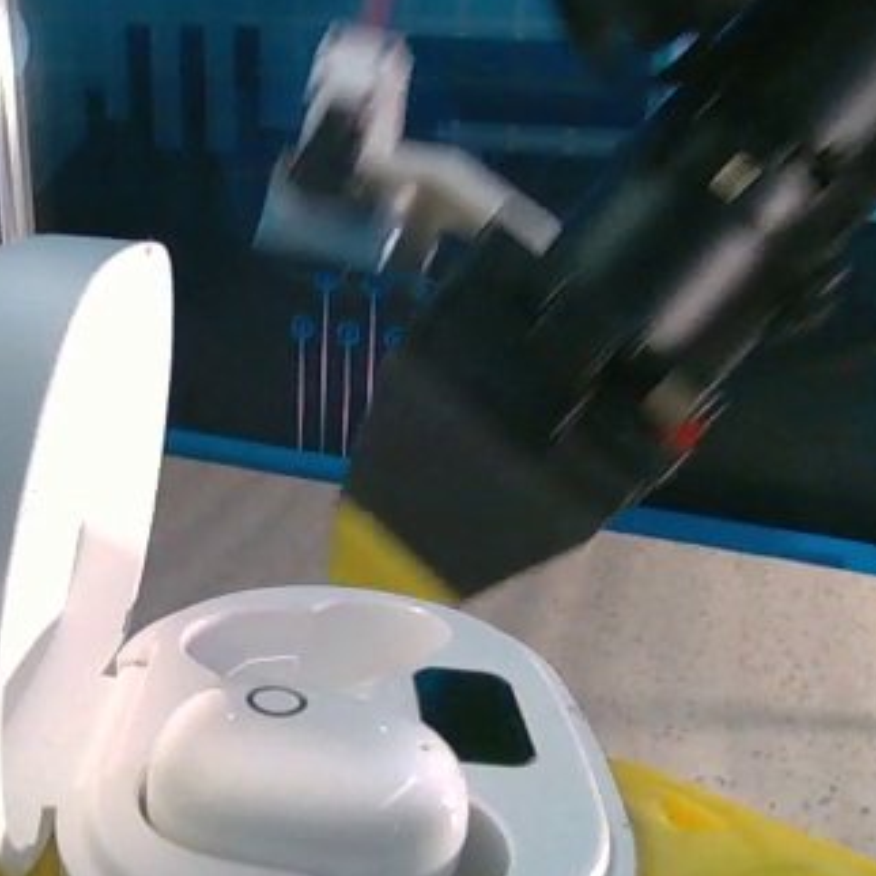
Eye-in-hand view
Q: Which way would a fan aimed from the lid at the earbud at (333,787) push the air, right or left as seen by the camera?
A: right
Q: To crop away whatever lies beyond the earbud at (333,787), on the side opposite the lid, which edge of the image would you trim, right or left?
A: right
